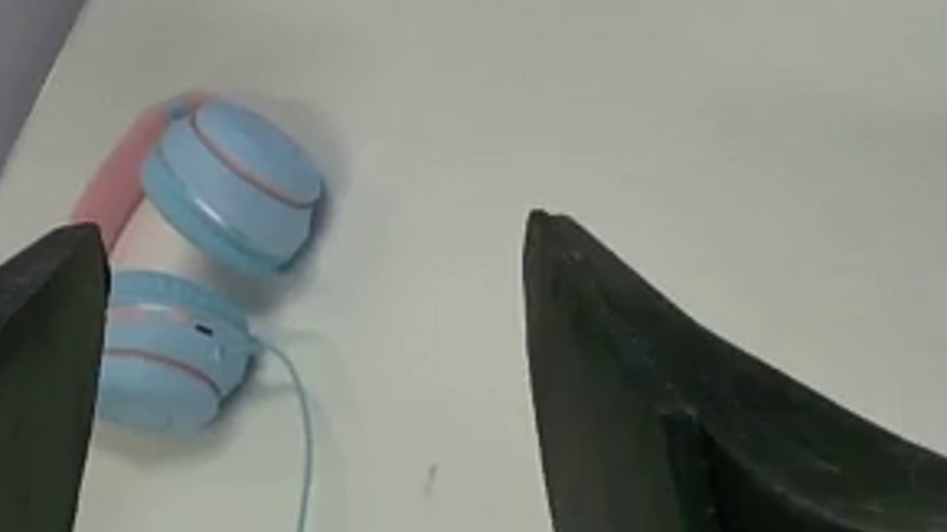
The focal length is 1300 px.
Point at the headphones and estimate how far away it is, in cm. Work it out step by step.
Position in the image: (233, 190)
Opposite edges: (104, 414), (245, 109)
Size in pixels = √((245 - 104)² + (414 - 109)²) = 336 px
Physical size ≈ 14.6 cm
Depth = focal length × physical size / size in pixels = 1300 × 14.6 / 336 = 56.5 cm
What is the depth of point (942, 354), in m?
0.390
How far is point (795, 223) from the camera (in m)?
0.444
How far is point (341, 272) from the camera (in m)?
0.581
